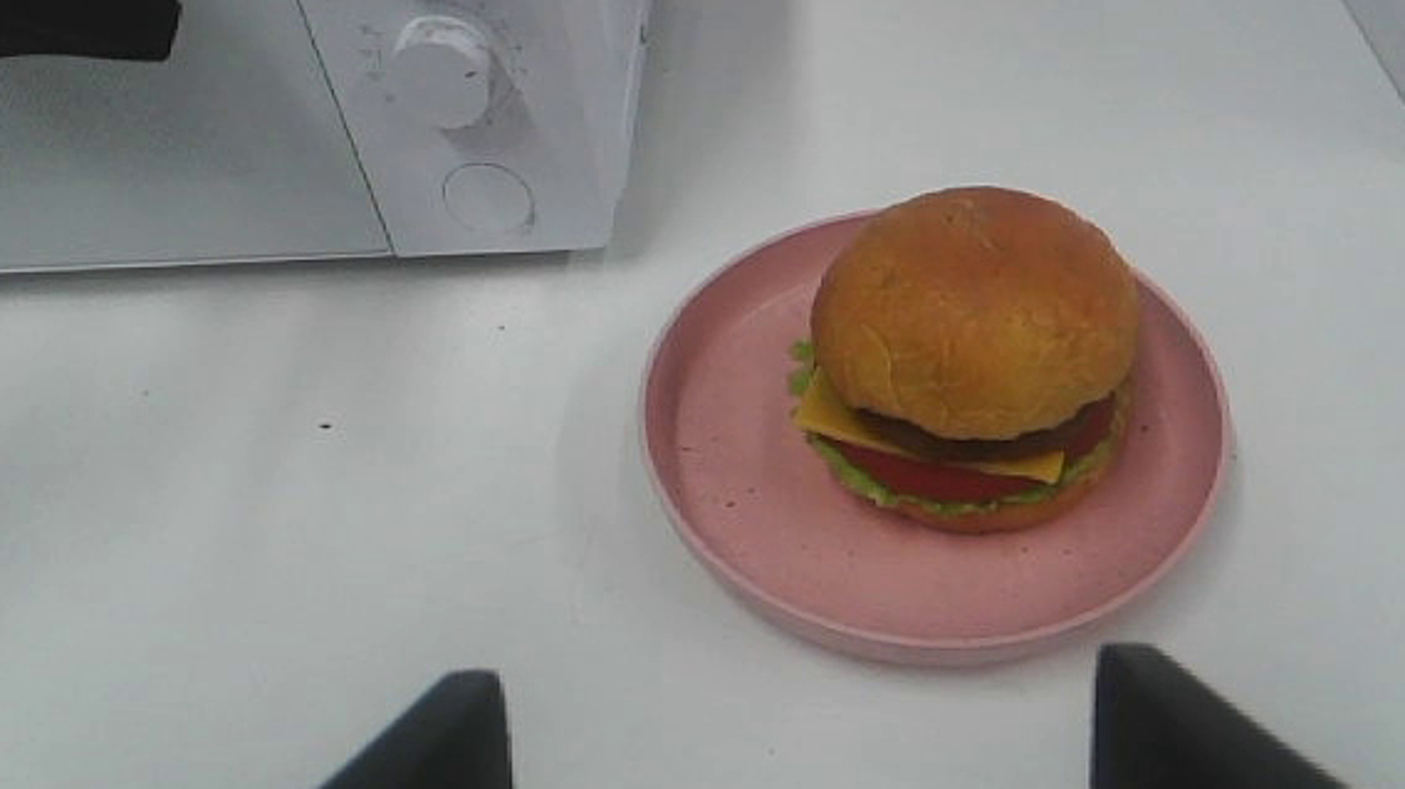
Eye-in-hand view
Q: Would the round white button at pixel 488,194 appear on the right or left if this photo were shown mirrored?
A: Right
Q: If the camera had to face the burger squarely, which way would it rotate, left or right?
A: Right
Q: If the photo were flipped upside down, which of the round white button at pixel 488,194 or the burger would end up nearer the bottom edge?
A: The round white button
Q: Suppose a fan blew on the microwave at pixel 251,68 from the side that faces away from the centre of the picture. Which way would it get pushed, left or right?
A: Right
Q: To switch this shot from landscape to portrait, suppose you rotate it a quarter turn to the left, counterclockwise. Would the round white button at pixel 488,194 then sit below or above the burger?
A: Below
